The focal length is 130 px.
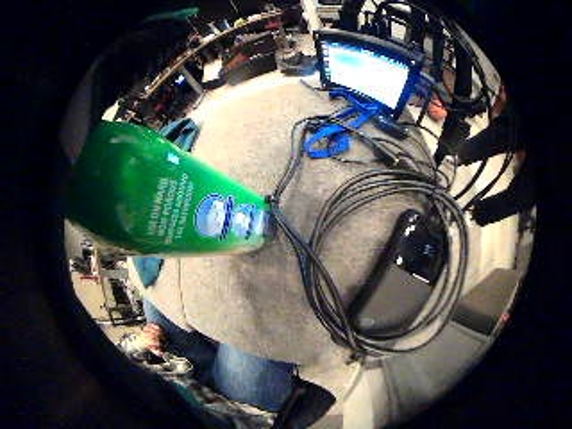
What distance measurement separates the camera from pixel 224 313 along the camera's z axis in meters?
0.134

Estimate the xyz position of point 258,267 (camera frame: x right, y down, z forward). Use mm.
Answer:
(-35, 67, 139)

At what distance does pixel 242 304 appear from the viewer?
0.434 ft

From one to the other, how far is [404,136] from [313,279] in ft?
0.638

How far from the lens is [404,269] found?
0.276 feet

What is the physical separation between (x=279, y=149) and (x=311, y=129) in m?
0.049

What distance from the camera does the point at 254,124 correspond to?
191 mm

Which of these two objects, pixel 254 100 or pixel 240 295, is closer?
pixel 240 295

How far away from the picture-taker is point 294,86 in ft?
0.643

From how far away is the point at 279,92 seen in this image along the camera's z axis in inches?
7.88

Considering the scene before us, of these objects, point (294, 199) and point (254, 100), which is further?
point (254, 100)

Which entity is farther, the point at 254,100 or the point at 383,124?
the point at 254,100

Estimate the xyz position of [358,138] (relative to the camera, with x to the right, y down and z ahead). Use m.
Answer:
(0.085, -0.085, 0.145)

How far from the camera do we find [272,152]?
168 mm

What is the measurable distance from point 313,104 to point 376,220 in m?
0.186

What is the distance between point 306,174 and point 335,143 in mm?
50

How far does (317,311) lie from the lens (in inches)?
3.52

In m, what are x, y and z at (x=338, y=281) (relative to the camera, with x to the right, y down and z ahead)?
(0.047, 0.073, 0.116)

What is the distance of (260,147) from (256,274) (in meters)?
0.162

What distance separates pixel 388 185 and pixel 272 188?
0.398ft

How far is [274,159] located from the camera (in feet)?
0.541
